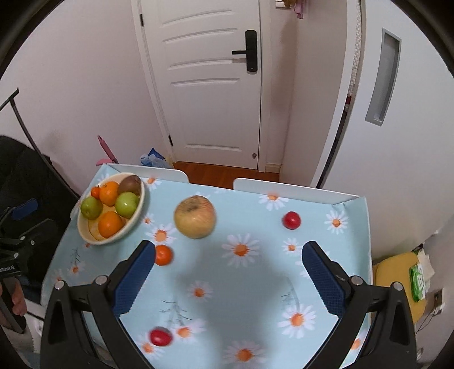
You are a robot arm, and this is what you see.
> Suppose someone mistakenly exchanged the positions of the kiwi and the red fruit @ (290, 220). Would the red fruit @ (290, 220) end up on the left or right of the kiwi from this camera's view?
left
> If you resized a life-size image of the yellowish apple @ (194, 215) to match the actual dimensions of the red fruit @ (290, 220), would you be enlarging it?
no
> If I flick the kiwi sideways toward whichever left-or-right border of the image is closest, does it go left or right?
left
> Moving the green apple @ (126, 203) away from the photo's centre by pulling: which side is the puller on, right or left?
left
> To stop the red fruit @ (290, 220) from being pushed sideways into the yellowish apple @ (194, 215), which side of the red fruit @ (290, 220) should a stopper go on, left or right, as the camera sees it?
left
